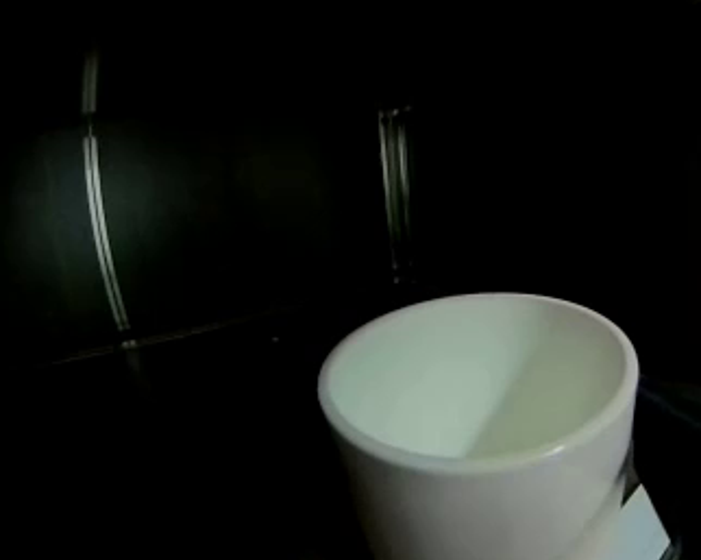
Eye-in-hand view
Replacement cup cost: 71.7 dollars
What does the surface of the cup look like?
Smooth and glossy, with no visible pattern
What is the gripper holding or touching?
No gripper can be seen in the photo, so I can't tell whether it is holding anything.
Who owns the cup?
I can't tell from the photo who owns it.
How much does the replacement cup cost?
71.7 dollars
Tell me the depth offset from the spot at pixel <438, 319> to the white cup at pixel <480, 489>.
-5.3 cm
